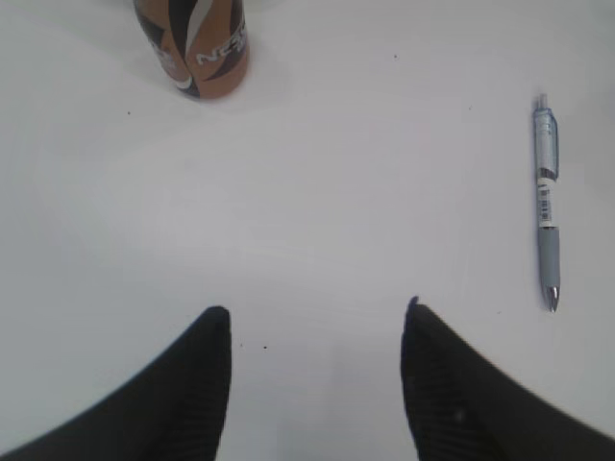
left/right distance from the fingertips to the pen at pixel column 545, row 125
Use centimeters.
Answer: 16.1 to the right
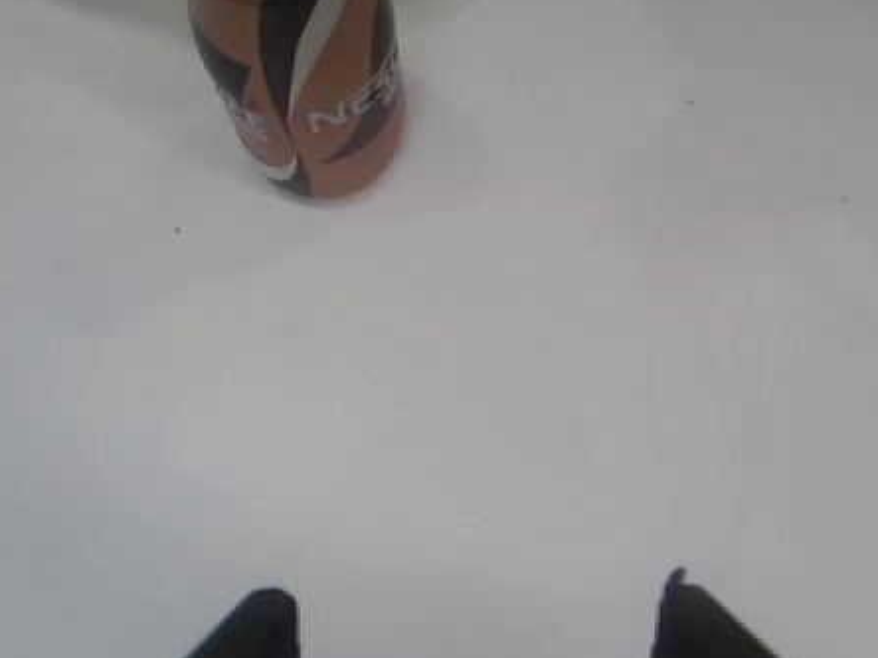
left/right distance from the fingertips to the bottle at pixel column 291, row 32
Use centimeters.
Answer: 4.5 to the left
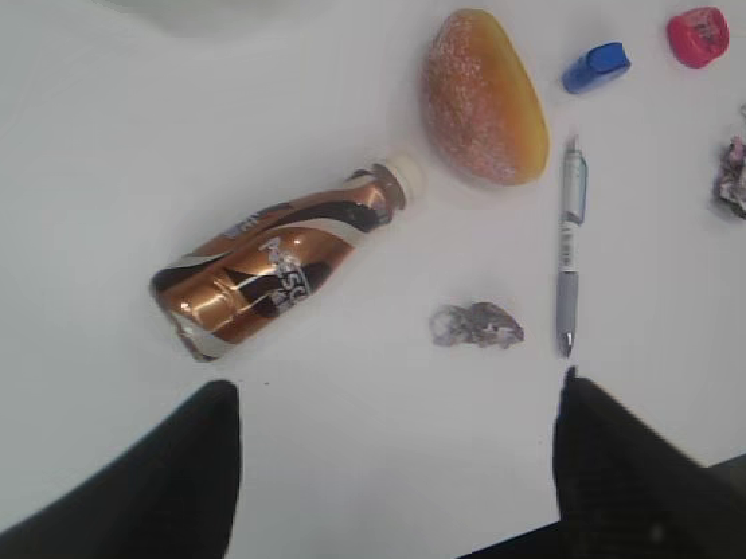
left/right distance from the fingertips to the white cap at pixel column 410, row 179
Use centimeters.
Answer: 1.0 to the right
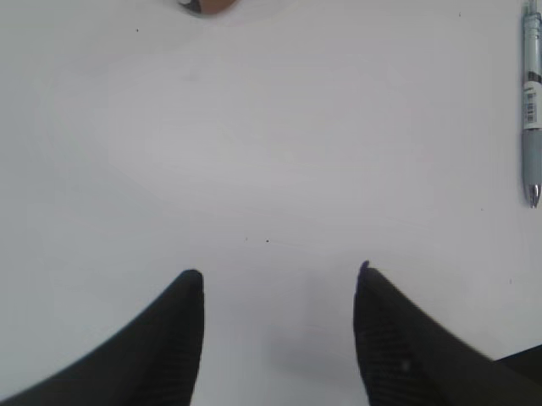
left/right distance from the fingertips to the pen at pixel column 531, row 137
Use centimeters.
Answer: 18.0 to the right
